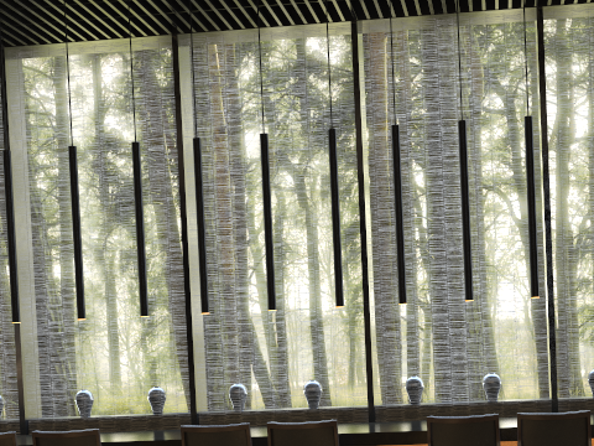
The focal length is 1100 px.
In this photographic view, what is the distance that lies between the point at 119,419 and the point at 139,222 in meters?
2.06

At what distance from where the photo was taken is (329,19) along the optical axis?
917cm

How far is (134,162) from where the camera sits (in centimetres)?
822

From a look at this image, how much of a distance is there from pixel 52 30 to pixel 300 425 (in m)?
4.26

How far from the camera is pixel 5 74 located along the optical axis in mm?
9753

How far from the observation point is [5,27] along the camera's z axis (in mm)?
9302

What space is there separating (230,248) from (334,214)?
1645 millimetres

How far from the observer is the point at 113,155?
9574 mm

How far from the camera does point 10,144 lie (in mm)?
9702

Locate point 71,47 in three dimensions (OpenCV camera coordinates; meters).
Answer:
(-1.90, -1.45, 9.81)

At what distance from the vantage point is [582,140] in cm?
886

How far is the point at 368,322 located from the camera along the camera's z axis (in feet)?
29.4

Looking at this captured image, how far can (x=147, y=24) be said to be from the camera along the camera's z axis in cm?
920

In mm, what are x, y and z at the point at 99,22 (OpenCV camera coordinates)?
(-1570, -1574, 9325)

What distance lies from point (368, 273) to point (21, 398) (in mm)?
3152

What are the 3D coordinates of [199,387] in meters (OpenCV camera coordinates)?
(-0.82, 1.38, 9.23)
